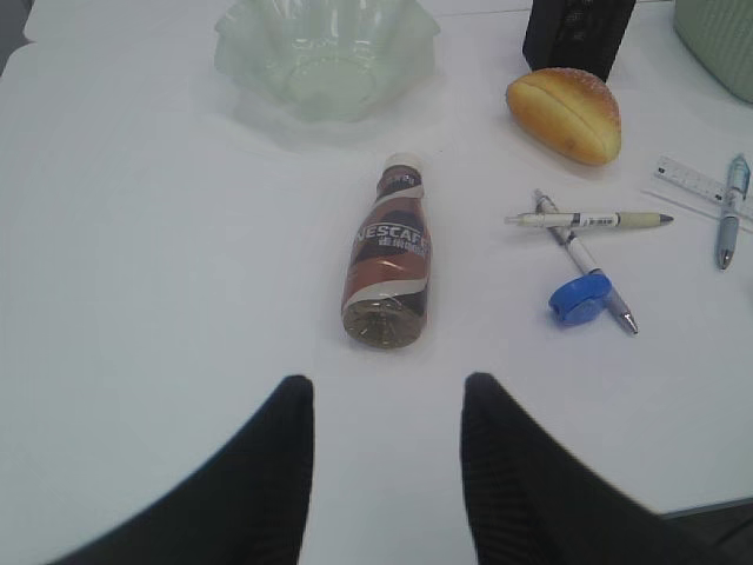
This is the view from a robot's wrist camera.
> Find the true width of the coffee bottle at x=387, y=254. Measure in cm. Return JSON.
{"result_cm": 5.6}
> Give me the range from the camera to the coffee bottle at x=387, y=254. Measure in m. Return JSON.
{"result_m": 0.386}
